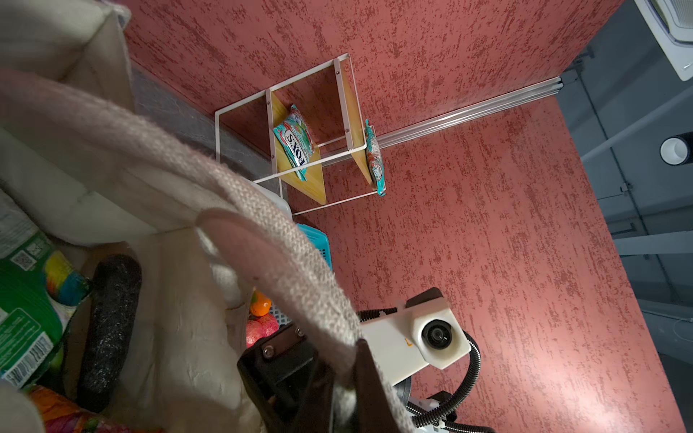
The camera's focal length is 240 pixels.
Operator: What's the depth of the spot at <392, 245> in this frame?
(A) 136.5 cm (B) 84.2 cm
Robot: (B)
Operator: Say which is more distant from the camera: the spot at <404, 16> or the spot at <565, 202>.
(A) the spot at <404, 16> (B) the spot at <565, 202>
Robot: (B)
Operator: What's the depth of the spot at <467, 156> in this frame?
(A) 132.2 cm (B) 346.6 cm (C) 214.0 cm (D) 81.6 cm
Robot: (D)
